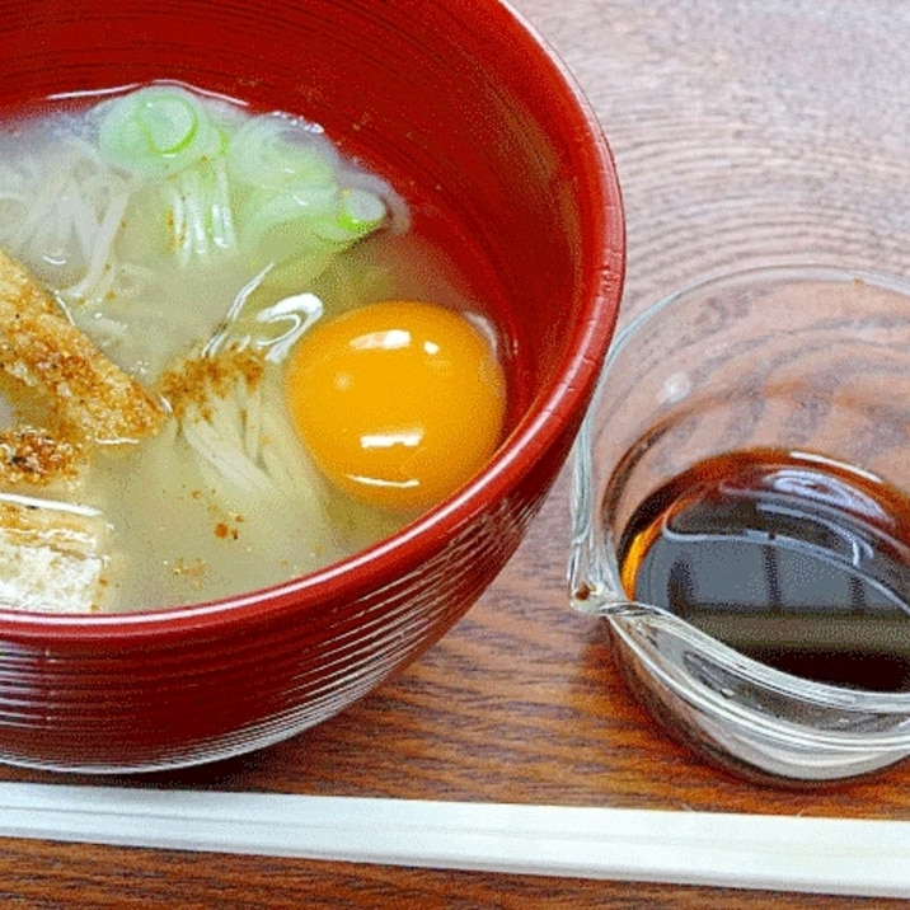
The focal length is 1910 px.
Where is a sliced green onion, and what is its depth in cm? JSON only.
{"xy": [158, 131], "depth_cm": 36.5}
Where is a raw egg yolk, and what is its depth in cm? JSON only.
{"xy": [397, 402], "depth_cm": 33.0}
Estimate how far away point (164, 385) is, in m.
0.341
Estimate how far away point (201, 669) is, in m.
0.261
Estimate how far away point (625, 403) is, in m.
0.356
